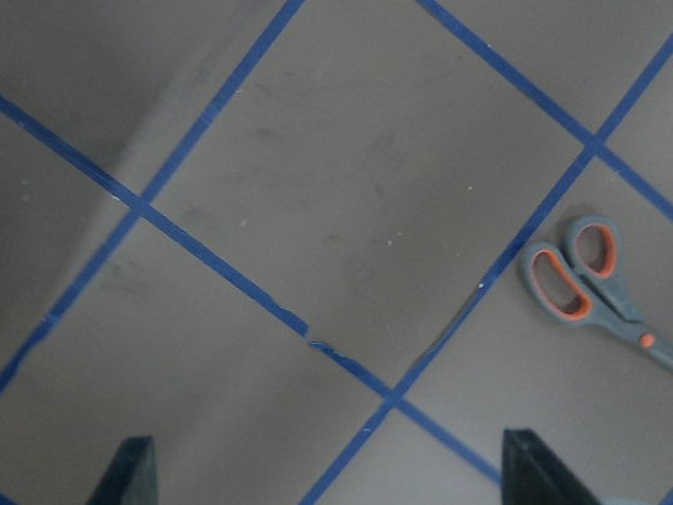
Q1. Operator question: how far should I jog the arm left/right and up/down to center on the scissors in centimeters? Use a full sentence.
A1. The sideways and vertical offset from the gripper's axis to the scissors is 21 centimeters right and 0 centimeters up.

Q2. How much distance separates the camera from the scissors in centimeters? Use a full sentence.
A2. The distance from the camera to the scissors comes out to 42 centimeters.

